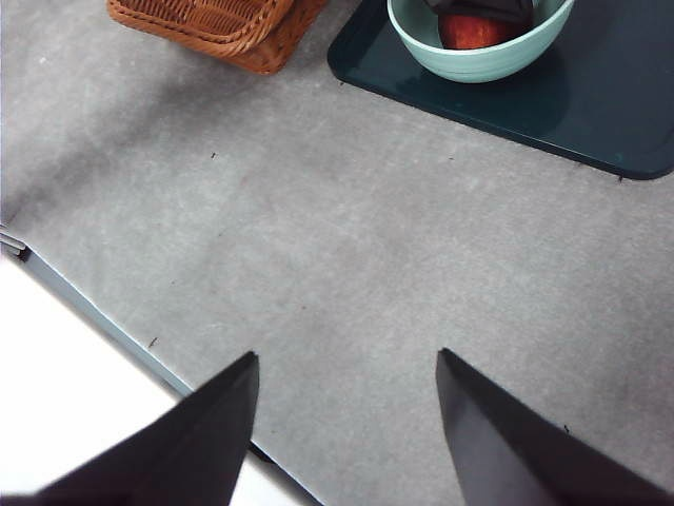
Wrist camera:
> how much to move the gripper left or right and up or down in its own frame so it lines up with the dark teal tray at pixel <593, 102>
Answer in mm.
160 mm right and 50 mm up.
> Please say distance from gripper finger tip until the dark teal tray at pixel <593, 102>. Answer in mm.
275 mm.
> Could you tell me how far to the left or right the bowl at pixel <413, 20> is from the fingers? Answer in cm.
5 cm right.
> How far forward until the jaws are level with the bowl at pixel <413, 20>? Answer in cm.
26 cm.
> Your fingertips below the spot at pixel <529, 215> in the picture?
Yes.
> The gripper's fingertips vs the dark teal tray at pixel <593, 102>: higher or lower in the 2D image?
Lower.
